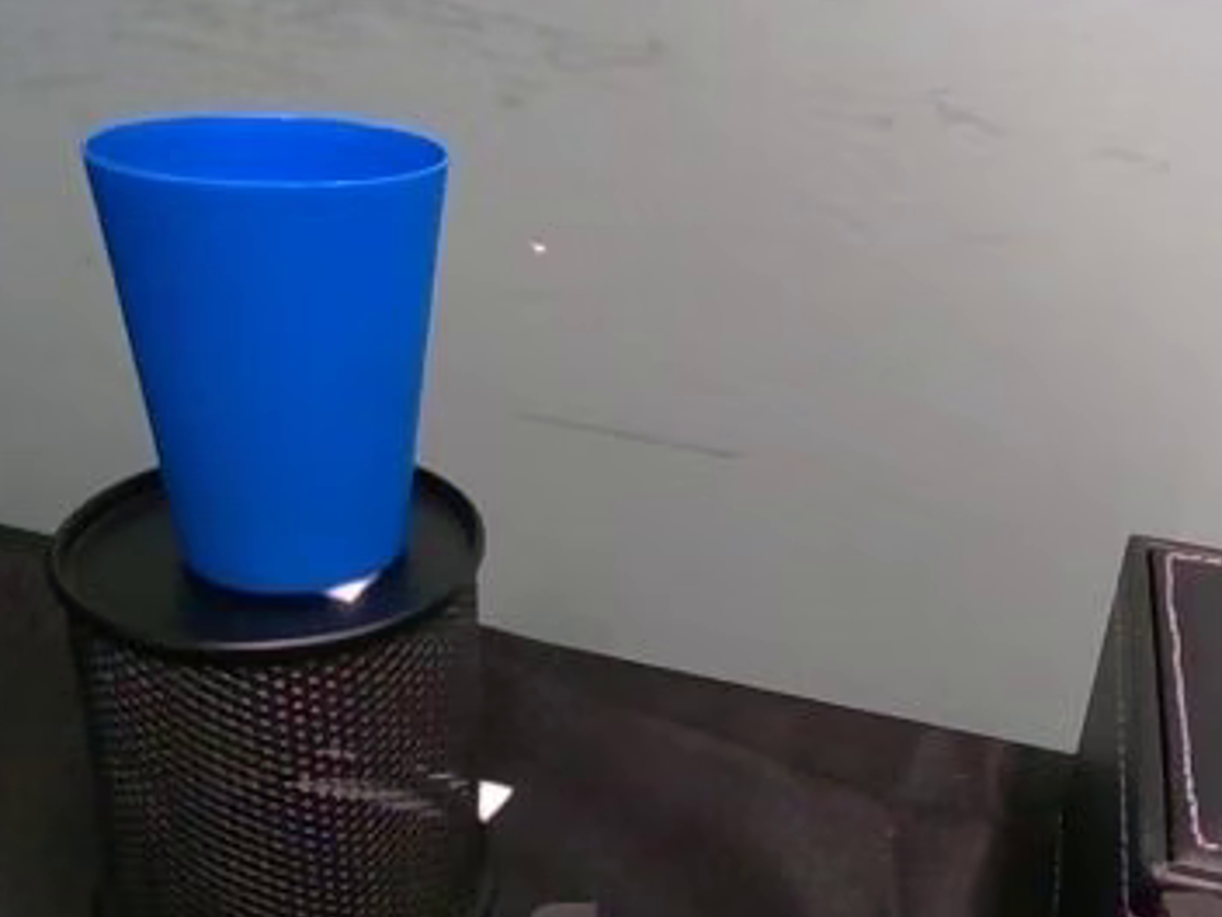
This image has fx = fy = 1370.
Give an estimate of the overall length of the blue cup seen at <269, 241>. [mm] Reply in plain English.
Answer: Taking its longest dimension, the blue cup seen at <269, 241> measures about 98 millimeters.
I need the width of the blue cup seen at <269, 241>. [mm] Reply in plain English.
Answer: The blue cup seen at <269, 241> is approximately 50 millimeters in width.
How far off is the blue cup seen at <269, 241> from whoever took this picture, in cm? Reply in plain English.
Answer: In camera coordinates, the blue cup seen at <269, 241> has a depth of 22.5 centimeters.
